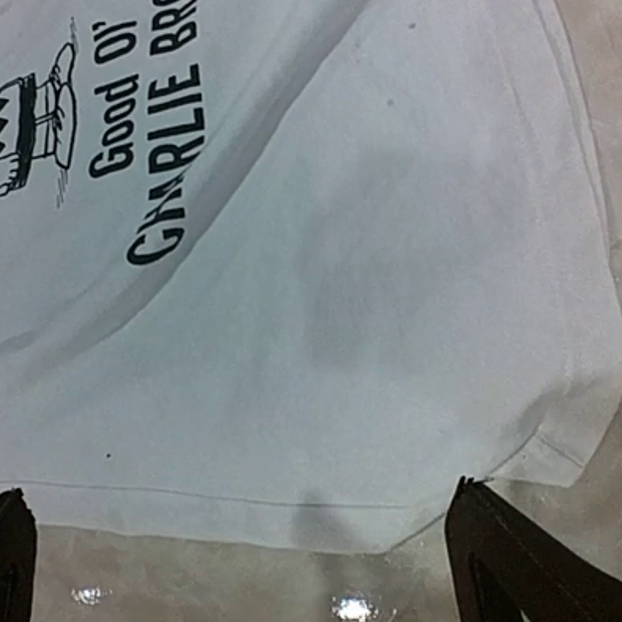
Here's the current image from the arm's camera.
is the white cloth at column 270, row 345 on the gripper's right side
Yes
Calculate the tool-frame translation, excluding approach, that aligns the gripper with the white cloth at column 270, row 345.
0.5 inches to the right, 1.7 inches down
